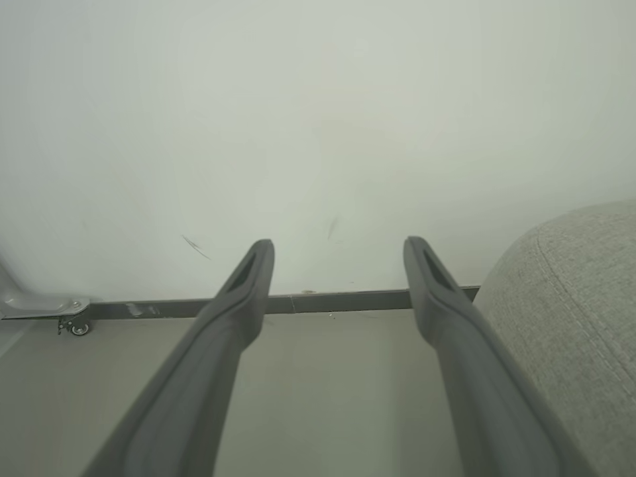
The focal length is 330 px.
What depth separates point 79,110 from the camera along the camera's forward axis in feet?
1.727

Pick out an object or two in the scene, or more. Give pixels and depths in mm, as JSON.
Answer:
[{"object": "wall", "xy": [322, 132], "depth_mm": 497}]

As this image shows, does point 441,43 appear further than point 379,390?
No

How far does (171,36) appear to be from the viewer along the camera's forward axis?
0.459 meters

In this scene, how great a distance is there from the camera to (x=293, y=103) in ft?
1.581

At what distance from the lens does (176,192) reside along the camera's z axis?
579 millimetres

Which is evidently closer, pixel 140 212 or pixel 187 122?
pixel 187 122

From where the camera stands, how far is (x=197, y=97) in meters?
0.495

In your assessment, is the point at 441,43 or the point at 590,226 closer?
the point at 590,226

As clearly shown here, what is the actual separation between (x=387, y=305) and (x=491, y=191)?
0.929 ft

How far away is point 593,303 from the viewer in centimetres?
17.7

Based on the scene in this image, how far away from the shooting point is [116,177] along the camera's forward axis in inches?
22.75

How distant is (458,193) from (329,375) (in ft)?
1.202

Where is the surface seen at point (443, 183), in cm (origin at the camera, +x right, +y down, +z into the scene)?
(19.3, -8.4, 51.2)

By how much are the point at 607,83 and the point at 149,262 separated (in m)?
0.791

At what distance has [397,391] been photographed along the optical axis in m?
0.511

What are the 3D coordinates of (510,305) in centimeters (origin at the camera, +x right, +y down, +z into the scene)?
(14.3, 4.9, 23.9)

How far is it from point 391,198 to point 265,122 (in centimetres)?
22.4
